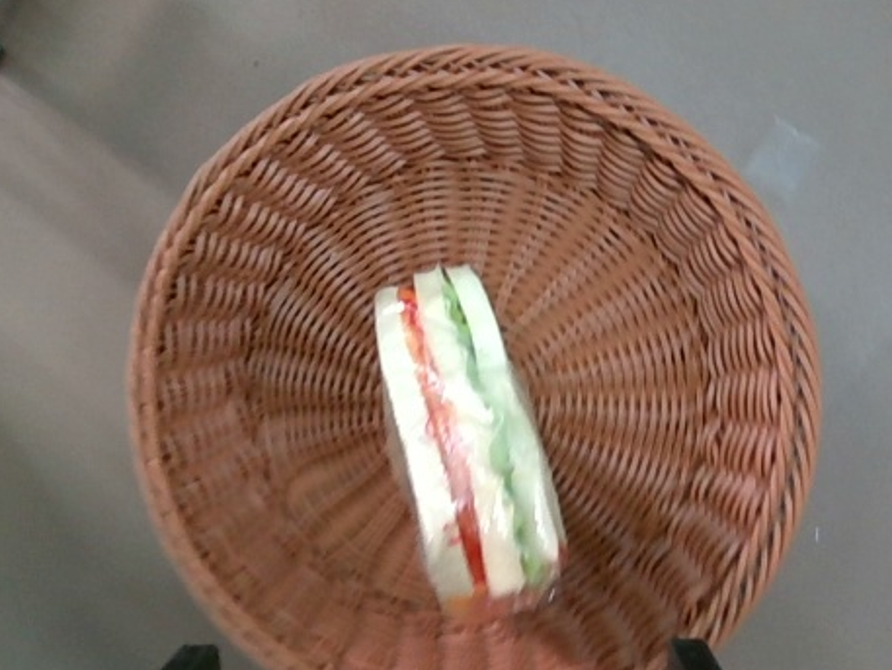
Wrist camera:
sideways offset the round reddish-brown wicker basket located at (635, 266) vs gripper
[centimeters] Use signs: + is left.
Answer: -8
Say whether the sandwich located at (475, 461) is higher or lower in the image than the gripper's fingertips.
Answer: higher
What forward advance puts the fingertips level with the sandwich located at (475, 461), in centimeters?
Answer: 11
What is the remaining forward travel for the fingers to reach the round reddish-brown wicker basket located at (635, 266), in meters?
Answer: 0.20
